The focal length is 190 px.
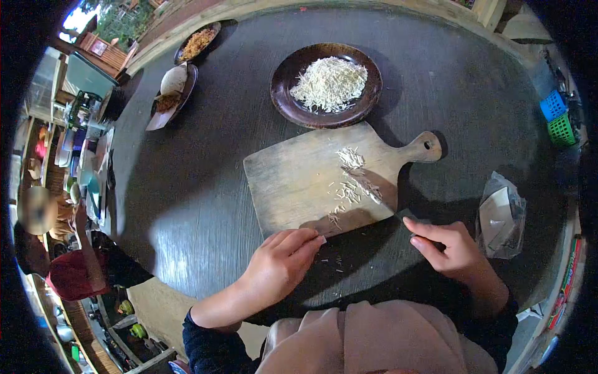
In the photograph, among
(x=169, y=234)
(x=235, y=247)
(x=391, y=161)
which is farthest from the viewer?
(x=169, y=234)

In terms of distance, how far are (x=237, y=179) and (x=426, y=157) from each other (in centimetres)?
32.0

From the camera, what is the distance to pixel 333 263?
11.11 inches

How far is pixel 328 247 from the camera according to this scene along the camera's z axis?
285 mm

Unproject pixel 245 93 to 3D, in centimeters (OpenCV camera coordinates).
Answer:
(-11.3, -20.1, 33.2)

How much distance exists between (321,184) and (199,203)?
241 mm

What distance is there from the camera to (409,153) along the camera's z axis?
0.255 metres

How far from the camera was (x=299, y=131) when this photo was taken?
0.310 metres

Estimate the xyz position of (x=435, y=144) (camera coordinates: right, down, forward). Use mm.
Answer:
(215, -81, 245)

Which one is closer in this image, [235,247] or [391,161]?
[391,161]

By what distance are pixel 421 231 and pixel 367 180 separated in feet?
0.352

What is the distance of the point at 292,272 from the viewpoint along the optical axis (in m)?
0.220

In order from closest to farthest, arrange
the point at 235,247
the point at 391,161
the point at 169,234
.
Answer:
1. the point at 391,161
2. the point at 235,247
3. the point at 169,234

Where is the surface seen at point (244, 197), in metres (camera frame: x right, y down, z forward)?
(-0.099, 0.005, 0.319)

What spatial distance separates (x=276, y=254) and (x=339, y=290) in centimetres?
13.9

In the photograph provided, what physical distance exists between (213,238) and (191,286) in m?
0.143

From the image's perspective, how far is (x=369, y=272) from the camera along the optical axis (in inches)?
10.63

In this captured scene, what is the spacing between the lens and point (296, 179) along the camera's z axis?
0.940ft

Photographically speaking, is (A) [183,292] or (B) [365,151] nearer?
(B) [365,151]

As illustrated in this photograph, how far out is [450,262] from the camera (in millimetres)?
174

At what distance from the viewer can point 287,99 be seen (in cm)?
30.2

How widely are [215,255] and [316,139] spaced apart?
277 mm
